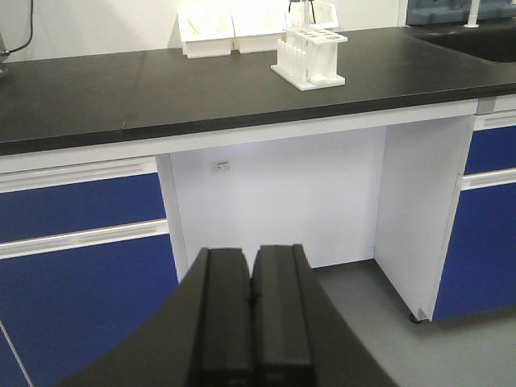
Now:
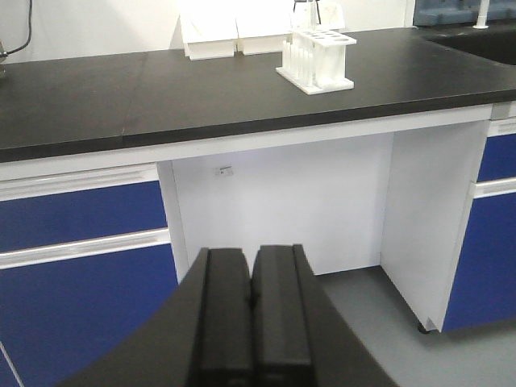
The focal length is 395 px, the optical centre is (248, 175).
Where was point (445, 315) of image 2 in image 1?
[435, 305]
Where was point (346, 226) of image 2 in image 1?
[340, 220]
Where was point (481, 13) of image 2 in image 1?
[472, 12]
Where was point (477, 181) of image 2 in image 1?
[464, 173]
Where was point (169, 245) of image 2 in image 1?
[168, 235]
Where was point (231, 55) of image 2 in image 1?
[228, 53]
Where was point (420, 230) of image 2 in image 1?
[411, 223]
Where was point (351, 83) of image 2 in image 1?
[343, 79]
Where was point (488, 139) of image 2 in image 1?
[474, 132]
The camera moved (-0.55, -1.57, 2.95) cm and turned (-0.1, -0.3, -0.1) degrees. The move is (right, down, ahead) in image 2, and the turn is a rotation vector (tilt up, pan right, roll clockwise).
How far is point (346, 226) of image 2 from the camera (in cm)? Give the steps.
Same point in image 1: (340, 220)
Lens distortion: small
With the camera's turn undone = (340, 220) rotated by (0.1, 0.3, 0.1) degrees = (342, 220)
Shift in y = 220 − 226 = -6 px, too small to triangulate
Depth ≈ 131.7 cm
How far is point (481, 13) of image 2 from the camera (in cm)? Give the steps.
Same point in image 1: (472, 12)
Lens distortion: small
With the camera's turn undone = (472, 12) rotated by (0.1, 0.3, 0.1) degrees = (475, 11)
Shift in x = 475 − 481 = -6 px, too small to triangulate
Depth ≈ 127.7 cm
